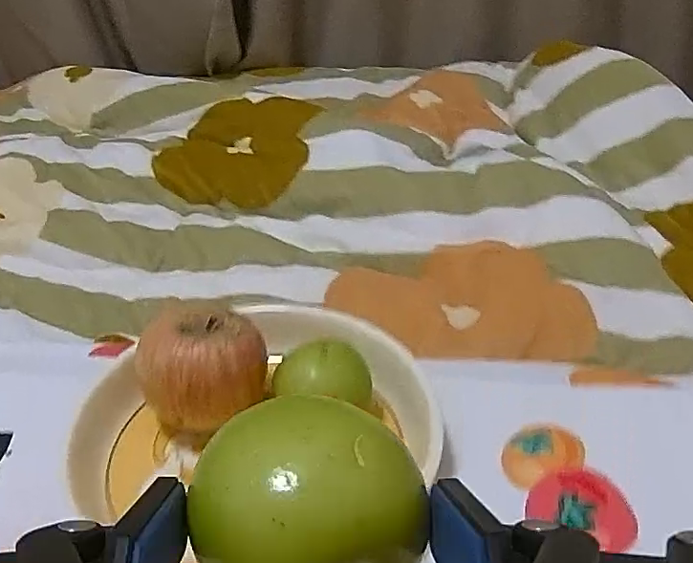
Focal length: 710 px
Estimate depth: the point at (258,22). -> The depth is 127.0 cm.
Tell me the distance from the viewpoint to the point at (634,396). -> 39.9 cm or so.
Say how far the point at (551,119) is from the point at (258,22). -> Looks like 56.9 cm.
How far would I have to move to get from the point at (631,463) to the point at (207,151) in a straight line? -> Best guess: 83.3 cm.
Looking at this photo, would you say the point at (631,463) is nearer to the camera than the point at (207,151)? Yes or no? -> Yes
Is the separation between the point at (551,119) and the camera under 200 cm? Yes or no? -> Yes
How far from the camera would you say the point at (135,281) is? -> Roughly 85.3 cm from the viewpoint.
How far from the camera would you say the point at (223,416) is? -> Close to 36.1 cm.
